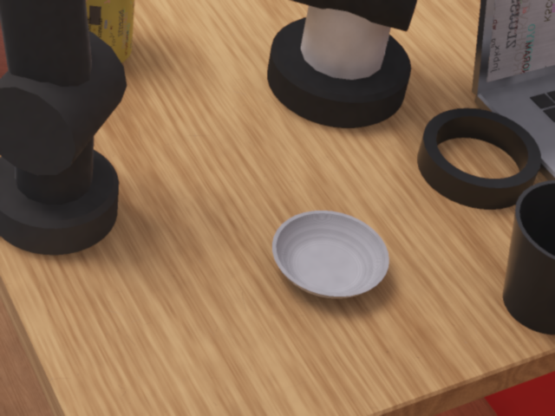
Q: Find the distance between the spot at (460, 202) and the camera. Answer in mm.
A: 964
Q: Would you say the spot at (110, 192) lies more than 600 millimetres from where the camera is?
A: Yes
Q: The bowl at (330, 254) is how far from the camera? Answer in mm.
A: 901
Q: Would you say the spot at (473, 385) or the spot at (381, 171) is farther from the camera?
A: spot at (381, 171)
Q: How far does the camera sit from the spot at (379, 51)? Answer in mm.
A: 1001
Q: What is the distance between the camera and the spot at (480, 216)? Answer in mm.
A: 959
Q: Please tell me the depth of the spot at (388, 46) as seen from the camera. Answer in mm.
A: 1047
